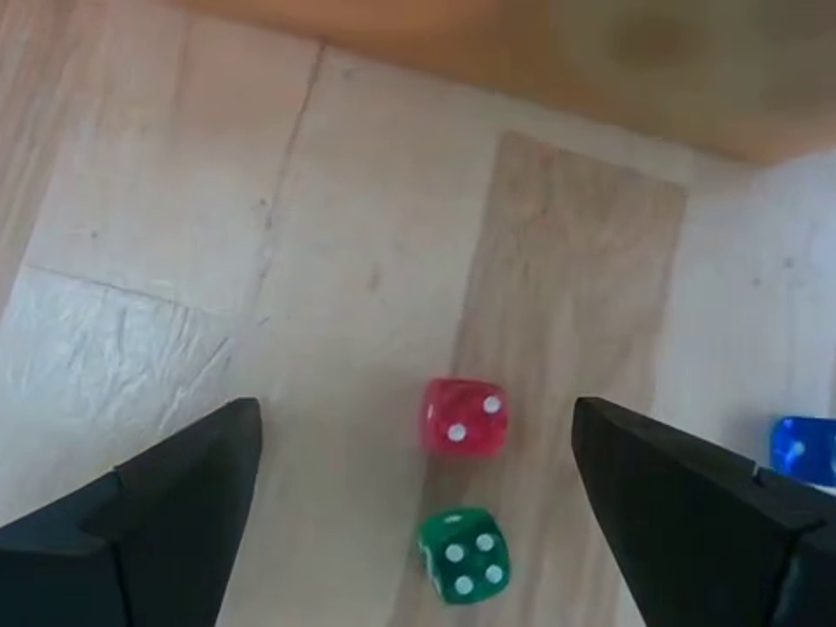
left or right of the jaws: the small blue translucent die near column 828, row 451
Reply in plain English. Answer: The lateral correction needed for the small blue translucent die near column 828, row 451 is to the right.
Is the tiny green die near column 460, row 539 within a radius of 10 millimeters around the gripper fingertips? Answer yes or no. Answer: No
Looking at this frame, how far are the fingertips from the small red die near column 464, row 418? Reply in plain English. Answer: From the end effector fingertips to the small red die near column 464, row 418 it is 9 millimeters.
